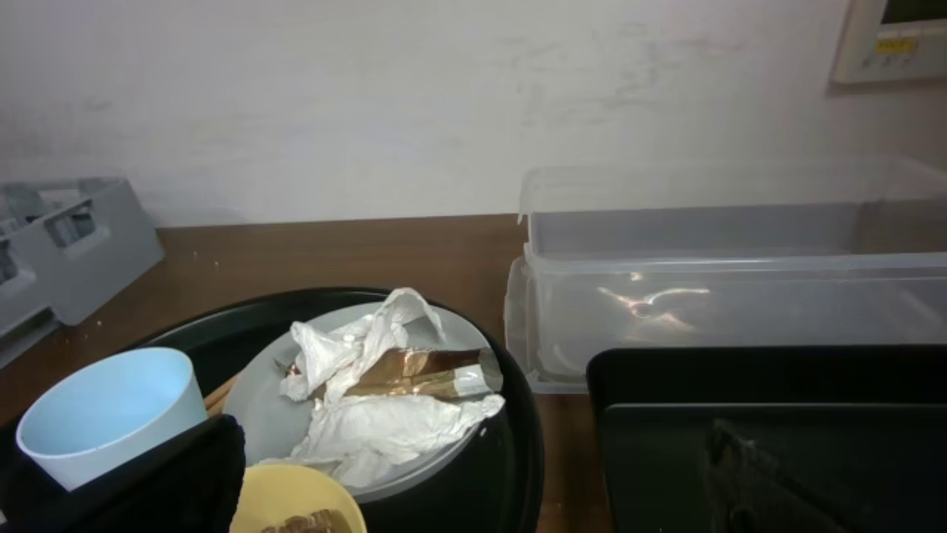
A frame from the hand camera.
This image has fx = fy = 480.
Sweeping sideways from the photo's centre, which direction gets you to the edge without ever passing the light-blue cup at 111,415, left or right? -> Right.
To bring the light-blue cup at 111,415 within the gripper's grasp, should the gripper travel toward the camera image's right side? -> No.
